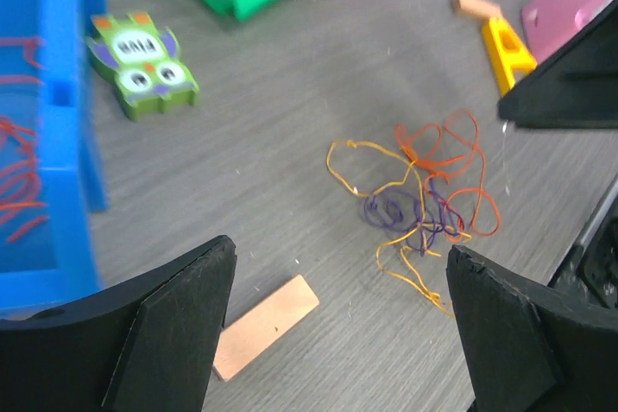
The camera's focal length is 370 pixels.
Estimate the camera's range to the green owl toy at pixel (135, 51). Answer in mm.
249 mm
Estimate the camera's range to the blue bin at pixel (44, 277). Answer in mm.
156 mm
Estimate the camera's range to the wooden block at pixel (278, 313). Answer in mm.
236 mm
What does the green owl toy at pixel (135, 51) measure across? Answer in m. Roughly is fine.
0.05 m
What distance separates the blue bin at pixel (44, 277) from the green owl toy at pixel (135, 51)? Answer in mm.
164 mm
